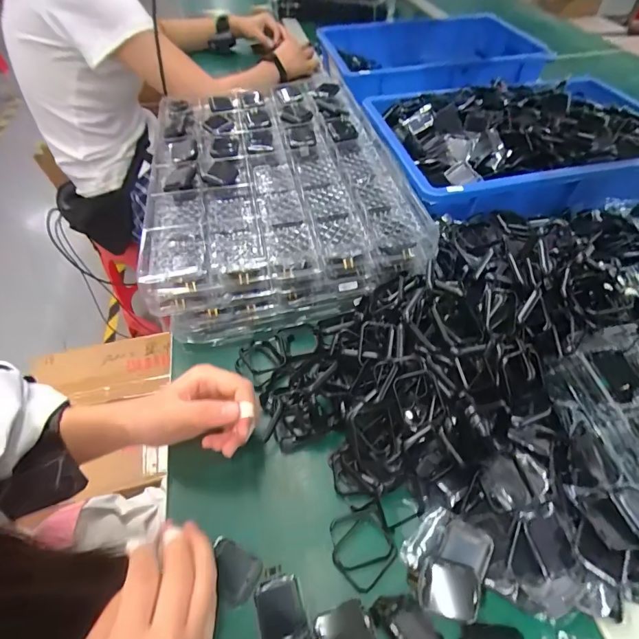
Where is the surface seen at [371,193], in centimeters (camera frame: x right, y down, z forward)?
(6.3, -15.3, 48.0)

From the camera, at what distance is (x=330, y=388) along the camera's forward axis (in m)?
0.35

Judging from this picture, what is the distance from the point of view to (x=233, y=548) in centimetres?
30.9

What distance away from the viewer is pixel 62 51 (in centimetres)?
67.2

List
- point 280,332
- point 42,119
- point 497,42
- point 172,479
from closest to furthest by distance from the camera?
point 172,479 → point 280,332 → point 42,119 → point 497,42

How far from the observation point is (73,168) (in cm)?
84.2

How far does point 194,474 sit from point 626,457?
37.7 centimetres

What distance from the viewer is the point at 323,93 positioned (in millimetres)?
623

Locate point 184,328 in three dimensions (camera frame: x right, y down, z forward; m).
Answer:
(-0.142, 0.009, 0.416)

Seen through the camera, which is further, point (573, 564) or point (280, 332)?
point (280, 332)

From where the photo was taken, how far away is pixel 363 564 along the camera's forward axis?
30.0 centimetres

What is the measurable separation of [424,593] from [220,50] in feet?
4.39

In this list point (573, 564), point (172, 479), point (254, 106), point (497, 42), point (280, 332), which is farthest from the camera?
point (497, 42)

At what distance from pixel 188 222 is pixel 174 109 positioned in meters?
0.29

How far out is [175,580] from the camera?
0.25 meters

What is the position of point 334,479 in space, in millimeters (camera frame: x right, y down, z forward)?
(13, 138, 338)

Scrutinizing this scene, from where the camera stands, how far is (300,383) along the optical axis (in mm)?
383

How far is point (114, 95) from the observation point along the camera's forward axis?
76.5cm

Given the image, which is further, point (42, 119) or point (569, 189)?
point (42, 119)

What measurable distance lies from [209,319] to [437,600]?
1.035 ft

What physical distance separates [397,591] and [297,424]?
0.15 m

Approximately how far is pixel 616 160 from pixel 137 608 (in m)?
0.69

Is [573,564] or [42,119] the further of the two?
[42,119]
